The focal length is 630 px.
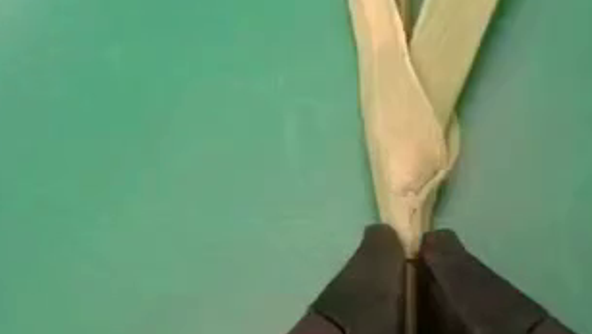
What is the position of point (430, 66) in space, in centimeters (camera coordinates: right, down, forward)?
(2.6, -1.9, 11.9)

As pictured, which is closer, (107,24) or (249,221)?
(249,221)

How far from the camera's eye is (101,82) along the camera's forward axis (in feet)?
0.41

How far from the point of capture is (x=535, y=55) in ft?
0.40

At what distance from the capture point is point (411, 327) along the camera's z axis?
0.09m

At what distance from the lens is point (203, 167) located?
116mm

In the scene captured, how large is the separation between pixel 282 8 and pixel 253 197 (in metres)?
0.04

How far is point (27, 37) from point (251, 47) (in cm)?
4.7

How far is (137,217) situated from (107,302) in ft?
0.05

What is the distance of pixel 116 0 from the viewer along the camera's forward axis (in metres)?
0.14

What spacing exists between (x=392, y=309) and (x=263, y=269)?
0.120 feet

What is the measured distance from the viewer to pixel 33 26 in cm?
13.4

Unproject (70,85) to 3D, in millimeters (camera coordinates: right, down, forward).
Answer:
(-45, -16, 127)

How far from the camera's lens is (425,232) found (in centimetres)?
10.3

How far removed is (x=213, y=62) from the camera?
0.13 m

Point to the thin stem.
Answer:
(411,321)

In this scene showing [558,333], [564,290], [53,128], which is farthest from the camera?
[53,128]

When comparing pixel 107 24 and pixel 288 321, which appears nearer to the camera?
pixel 288 321
